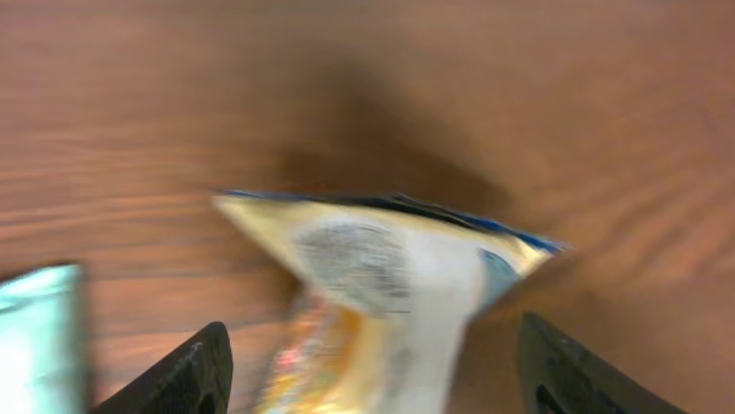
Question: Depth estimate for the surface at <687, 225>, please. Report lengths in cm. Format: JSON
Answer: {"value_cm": 25.7}

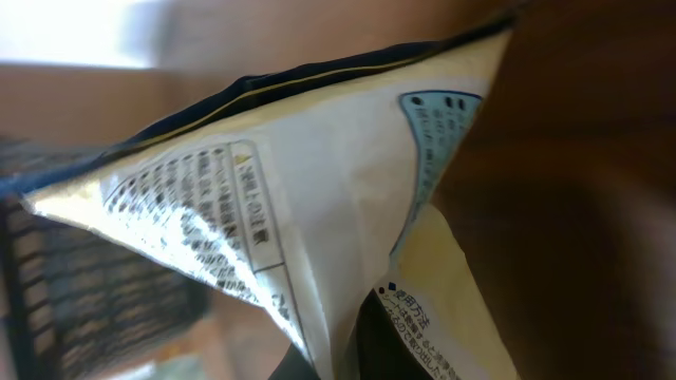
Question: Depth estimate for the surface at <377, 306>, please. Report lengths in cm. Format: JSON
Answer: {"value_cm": 7.8}

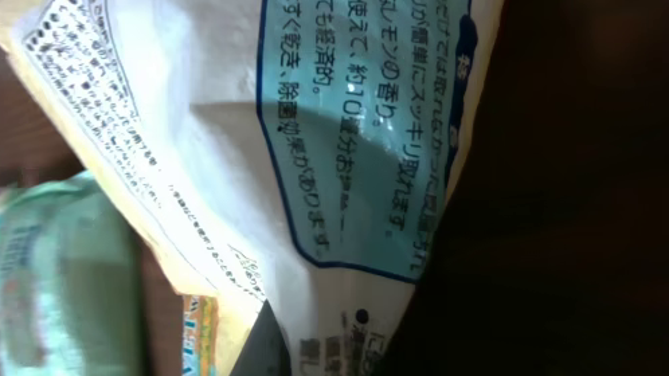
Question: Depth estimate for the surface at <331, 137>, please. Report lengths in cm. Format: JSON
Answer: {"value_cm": 6.8}

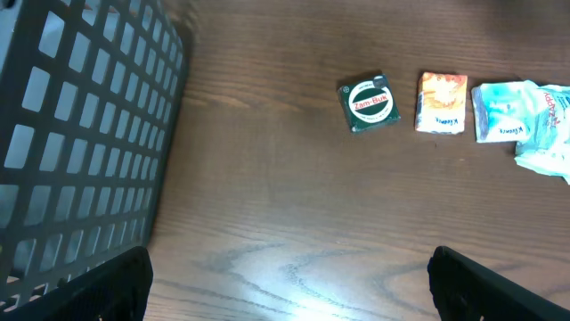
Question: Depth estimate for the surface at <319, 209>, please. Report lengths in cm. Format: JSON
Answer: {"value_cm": 38.4}

